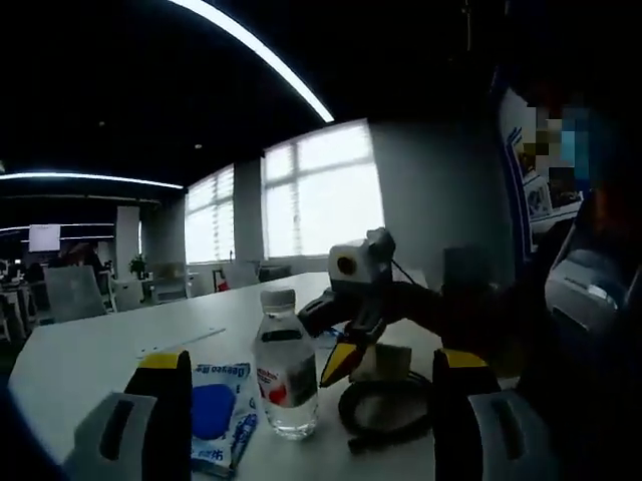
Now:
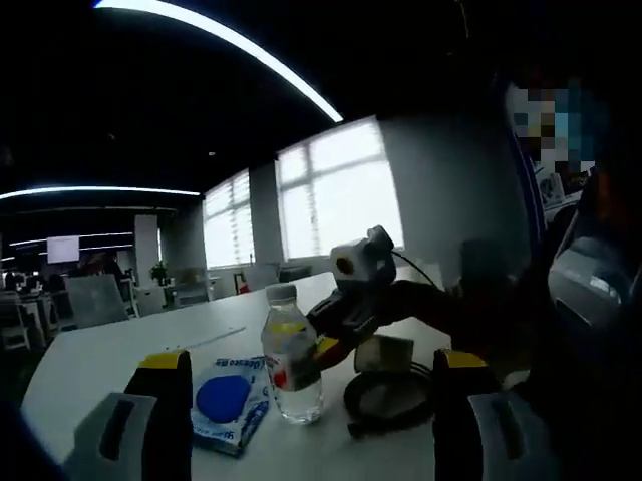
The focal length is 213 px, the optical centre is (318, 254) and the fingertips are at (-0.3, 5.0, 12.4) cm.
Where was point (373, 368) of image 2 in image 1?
[367, 378]
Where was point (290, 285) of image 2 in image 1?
[282, 288]
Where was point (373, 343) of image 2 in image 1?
[371, 350]
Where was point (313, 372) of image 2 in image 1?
[311, 384]
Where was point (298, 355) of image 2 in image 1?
[296, 367]
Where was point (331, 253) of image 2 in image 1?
[328, 252]
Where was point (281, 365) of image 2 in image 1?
[279, 380]
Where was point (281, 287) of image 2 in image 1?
[277, 292]
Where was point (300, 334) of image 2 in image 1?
[297, 342]
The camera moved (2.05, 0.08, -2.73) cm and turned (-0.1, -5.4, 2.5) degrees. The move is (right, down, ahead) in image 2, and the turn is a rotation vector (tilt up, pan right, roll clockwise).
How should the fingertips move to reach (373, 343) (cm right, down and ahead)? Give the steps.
Match in image 1: (371, 350)
Lens distortion: small
Corrected for the turn = (371, 350) rotated by (0.1, 5.4, -2.5) degrees = (397, 349)
Parallax in x = 397 - 373 = 24 px
Pixels from centre = 397 - 318 = 79 px
Depth = (focal length · move right - pixels from centre · move ahead) / parallax = (213 · 2.05 - 79 · (-2.73)) / 24 = (436.65 - (-215.67)) / 24 = 652.32 / 24 = 27.2 cm
Right of the camera ≈ 7.7 cm
Down from the camera ≈ 12.4 cm
Offset = (right, down, depth) - fingertips = (7.7, 12.4, 27.2) - (-0.3, 5.0, 12.4) = (8.0, 7.4, 14.8) cm
Would the fingertips close on that exact spot? no
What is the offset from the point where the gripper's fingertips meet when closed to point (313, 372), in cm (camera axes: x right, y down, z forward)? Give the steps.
Match in image 1: (311, 384)
Lens distortion: large, but it mostly cancels out here
Corrected for the turn = (311, 384) rotated by (0.1, 5.4, -2.5) degrees = (337, 384)
Parallax in x = 337 - 313 = 24 px
Pixels from centre = 337 - 318 = 19 px
Depth = (focal length · move right - pixels from centre · move ahead) / parallax = (213 · 2.05 - 19 · (-2.73)) / 24 = (436.65 - (-51.87)) / 24 = 488.52 / 24 = 20.4 cm
Right of the camera ≈ -0.5 cm
Down from the camera ≈ 12.7 cm
Offset = (right, down, depth) - fingertips = (-0.5, 12.7, 20.4) - (-0.3, 5.0, 12.4) = (-0.2, 7.7, 8.0) cm
Would the fingertips close on that exact spot? no
